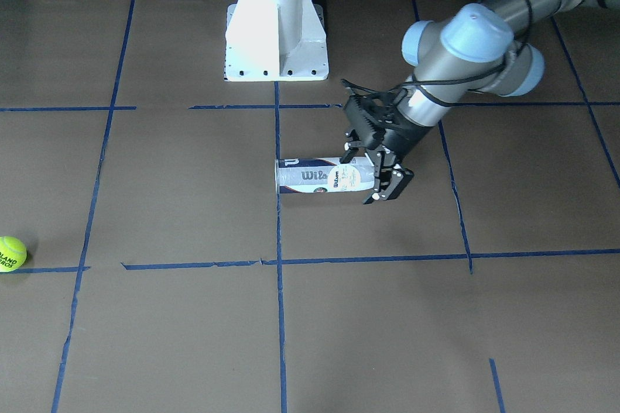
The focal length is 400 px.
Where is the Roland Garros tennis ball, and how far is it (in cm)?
(6, 254), 75.8 cm
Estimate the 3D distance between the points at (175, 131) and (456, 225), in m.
0.68
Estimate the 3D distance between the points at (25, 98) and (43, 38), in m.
0.20
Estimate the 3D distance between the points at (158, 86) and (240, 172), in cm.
32.4
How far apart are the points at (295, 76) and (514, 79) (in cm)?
58.0
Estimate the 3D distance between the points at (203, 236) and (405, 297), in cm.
43.5
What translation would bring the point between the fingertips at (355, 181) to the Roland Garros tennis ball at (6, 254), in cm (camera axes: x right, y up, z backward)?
-65.1, -13.4, -3.6
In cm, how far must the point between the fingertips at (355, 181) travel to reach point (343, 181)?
12.9
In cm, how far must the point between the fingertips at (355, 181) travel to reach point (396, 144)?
13.3
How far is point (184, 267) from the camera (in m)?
0.82
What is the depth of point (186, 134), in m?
0.95
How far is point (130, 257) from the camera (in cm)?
82.1
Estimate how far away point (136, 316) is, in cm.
77.8
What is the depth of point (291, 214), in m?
0.88
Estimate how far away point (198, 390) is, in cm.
72.8
